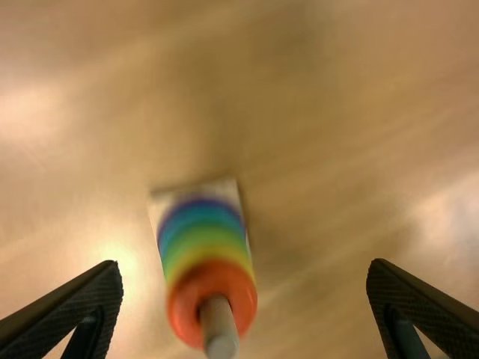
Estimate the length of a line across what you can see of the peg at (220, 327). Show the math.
True size ≈ 1.4 cm
Endpoints: (202, 330), (235, 325)
Size in pixels = √((235 - 202)² + (330 - 325)²) = 33 px
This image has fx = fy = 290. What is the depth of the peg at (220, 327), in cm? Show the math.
Depth = focal length × true size / size in pixels = 290 × 1.4 / 33 = 12.3 cm
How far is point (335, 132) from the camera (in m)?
0.312
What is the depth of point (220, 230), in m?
0.200
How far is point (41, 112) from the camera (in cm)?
25.7
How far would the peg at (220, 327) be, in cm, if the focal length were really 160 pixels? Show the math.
Depth = focal length × true size / size in pixels = 160 × 1.4 / 33 = 6.8 cm
